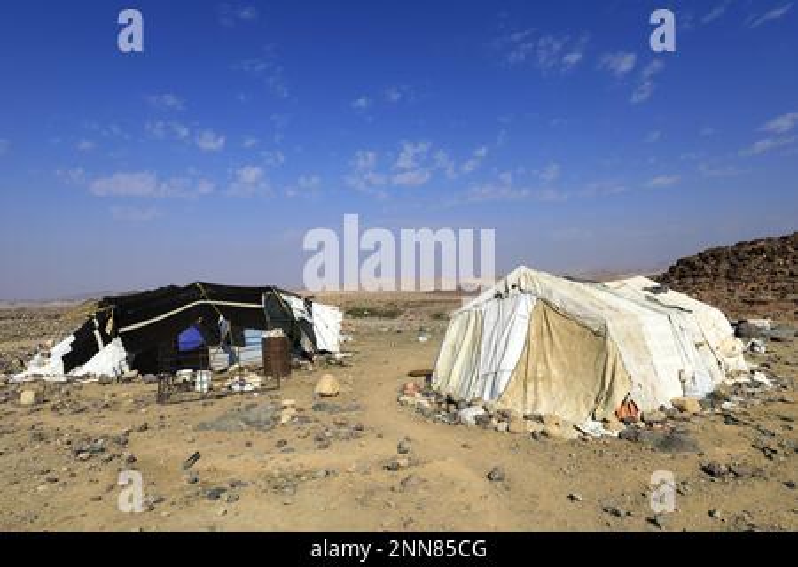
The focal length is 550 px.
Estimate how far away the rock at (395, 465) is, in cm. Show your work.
Edge pixels: (384, 468), (409, 460)
Real size ≈ 40.2 cm
Apparent size = √((409 - 384)² + (468 - 460)²) = 26 px
Distance = focal length · real size / apparent size = 550 · 40.2 / 26 = 850.4 cm
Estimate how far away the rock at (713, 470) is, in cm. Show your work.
Edge pixels: (701, 464), (727, 474)
Real size ≈ 38.4 cm
Apparent size = √((727 - 701)² + (474 - 464)²) = 28 px
Distance = focal length · real size / apparent size = 550 · 38.4 / 28 = 754.3 cm
